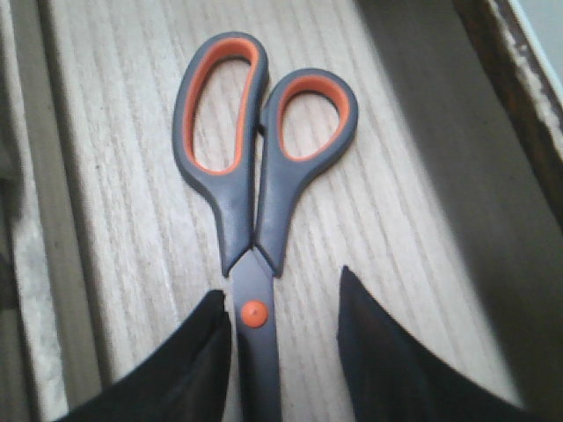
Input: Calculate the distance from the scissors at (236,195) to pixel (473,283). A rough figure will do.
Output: 11 centimetres
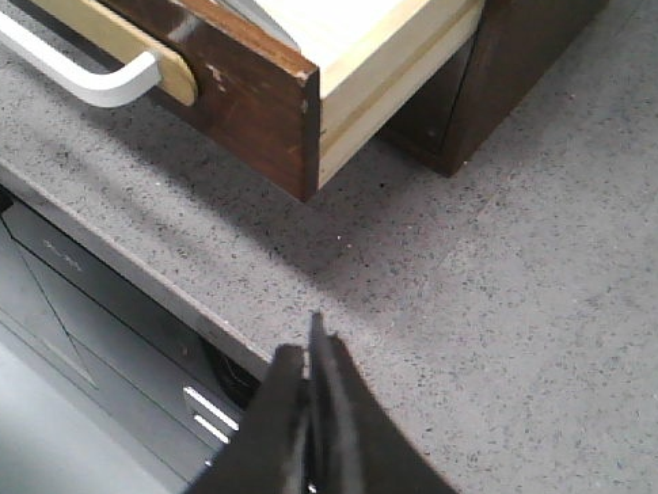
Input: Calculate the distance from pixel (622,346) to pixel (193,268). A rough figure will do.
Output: 25 centimetres
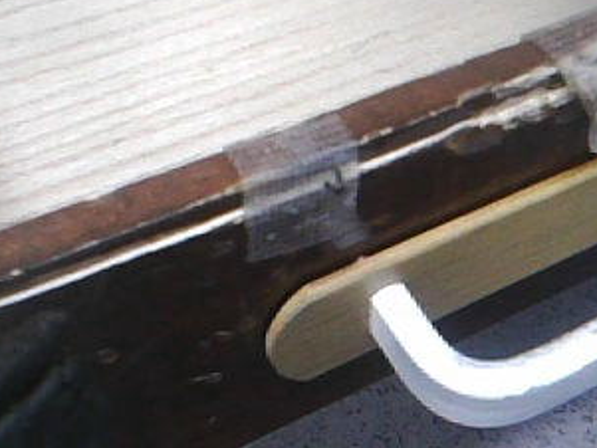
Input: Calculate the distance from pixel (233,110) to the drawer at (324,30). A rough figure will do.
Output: 4 centimetres
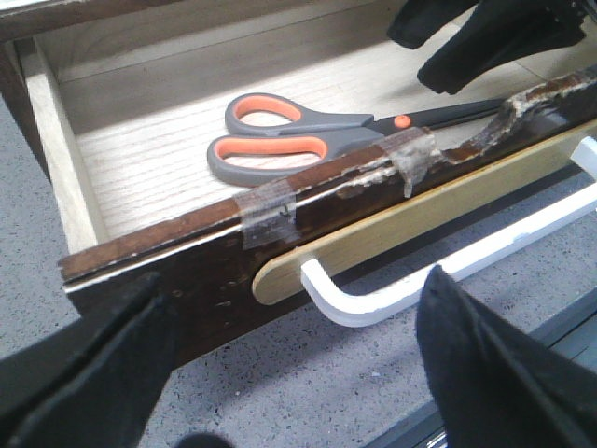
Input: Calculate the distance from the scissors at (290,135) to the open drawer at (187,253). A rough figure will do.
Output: 14 centimetres
